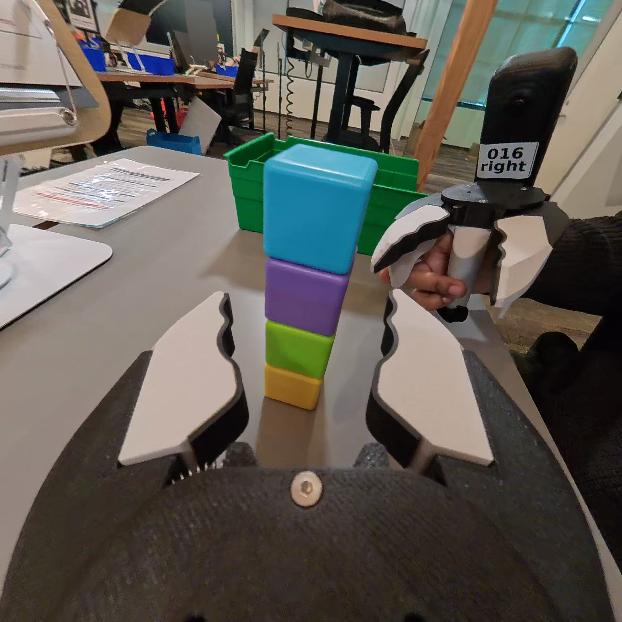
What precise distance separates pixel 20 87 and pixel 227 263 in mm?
210

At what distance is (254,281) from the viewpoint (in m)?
0.317

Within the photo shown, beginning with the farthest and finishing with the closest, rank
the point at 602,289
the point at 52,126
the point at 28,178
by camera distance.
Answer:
1. the point at 28,178
2. the point at 602,289
3. the point at 52,126

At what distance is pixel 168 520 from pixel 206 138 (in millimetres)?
3490

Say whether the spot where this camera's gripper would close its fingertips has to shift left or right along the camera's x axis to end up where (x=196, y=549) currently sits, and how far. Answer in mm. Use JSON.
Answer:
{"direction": "left", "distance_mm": 17}

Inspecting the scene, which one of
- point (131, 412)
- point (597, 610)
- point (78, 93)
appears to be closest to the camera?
point (597, 610)

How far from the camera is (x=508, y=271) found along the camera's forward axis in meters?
0.142

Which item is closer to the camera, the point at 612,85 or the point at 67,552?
the point at 67,552

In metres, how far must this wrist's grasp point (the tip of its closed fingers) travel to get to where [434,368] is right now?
0.080

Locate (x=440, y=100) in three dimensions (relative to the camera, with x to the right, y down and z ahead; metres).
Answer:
(1.110, -1.799, 2.232)

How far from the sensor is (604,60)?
2270mm

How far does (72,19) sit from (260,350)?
3.803m

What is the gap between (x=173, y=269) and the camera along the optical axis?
314mm

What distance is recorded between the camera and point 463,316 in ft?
0.912

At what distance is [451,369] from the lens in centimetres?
8.1

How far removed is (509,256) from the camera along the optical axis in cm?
15.0

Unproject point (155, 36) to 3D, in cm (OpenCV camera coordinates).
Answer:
(-271.1, -478.2, 454.5)

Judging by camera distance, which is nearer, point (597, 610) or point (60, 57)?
point (597, 610)

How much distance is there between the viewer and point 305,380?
0.178m

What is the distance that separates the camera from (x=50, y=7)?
0.228m

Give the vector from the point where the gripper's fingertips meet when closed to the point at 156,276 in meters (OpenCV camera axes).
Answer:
(-0.175, -0.030, 0.155)

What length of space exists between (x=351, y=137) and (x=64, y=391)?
89.86 inches

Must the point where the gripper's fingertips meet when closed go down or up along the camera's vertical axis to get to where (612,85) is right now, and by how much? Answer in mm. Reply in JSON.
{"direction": "up", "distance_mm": 1846}

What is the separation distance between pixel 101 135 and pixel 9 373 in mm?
232

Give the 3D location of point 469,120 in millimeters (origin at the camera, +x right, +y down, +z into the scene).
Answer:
(3011, -3626, 4955)

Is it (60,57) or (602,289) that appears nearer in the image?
(60,57)

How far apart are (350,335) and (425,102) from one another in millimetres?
6371
